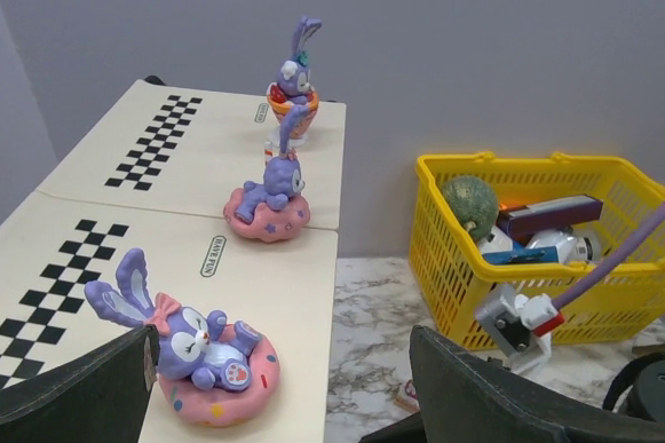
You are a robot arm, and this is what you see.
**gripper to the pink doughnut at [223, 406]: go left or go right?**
Left.

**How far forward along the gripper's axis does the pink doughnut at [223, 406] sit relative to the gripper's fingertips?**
12mm.

